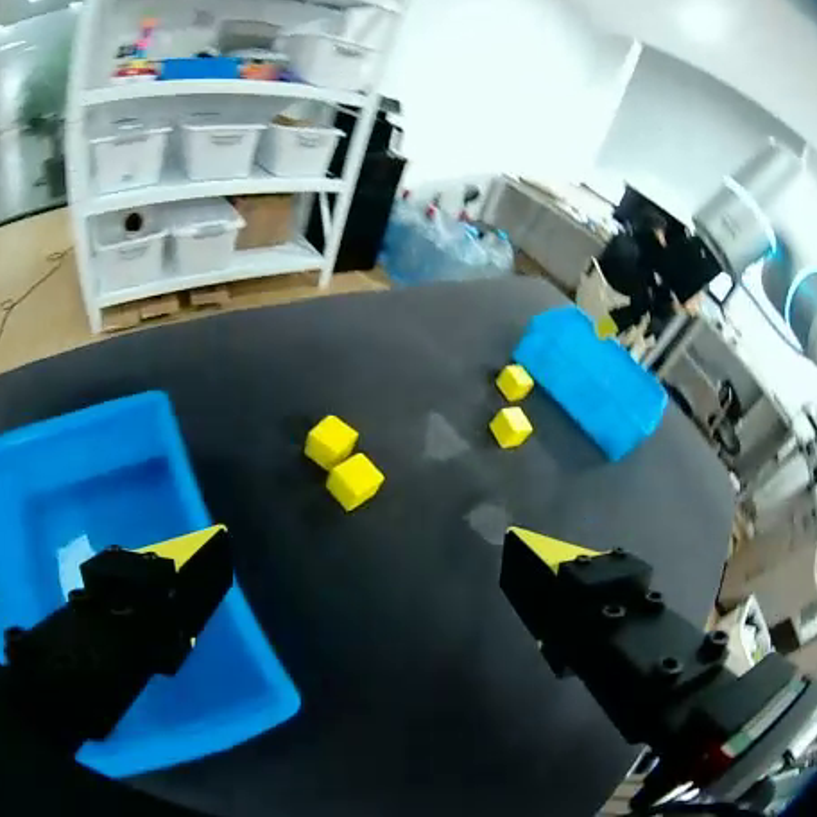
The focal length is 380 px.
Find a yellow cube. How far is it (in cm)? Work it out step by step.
Pixel: (353, 481)
Opposite edges: (337, 498), (371, 463)
Apparent size = sqrt((371 - 337)**2 + (498 - 463)**2) = 49 px
Physical size ~ 3.9 cm
Distance from the camera = focal length * physical size / apparent size = 380 * 3.9 / 49 = 30.2 cm
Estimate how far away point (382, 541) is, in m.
0.288
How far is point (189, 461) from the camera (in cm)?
28.9
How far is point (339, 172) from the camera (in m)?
1.482
